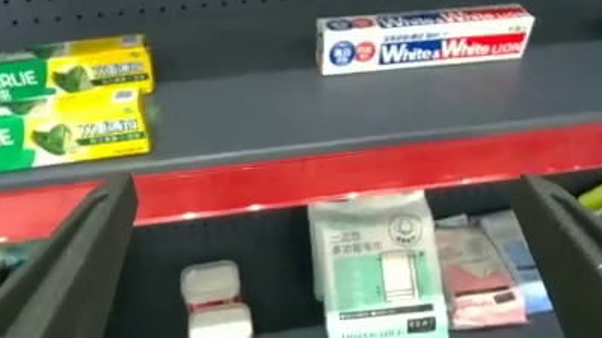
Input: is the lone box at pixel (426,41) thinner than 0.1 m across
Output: yes
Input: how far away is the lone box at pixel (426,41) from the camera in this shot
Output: I'd say 47.6 cm.
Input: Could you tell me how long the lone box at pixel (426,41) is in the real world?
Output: close to 21.0 cm
